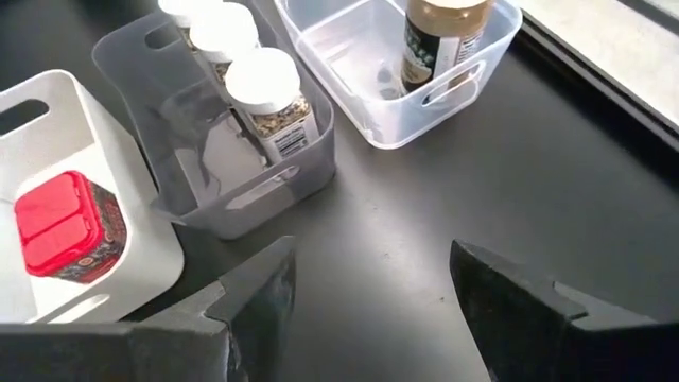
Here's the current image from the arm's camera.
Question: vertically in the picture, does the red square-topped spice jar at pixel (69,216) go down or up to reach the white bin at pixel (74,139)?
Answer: up

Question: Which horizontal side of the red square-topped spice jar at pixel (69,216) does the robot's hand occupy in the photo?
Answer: right

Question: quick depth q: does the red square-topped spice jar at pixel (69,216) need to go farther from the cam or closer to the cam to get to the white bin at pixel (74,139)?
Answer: farther

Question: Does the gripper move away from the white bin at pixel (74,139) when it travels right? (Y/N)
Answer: Y

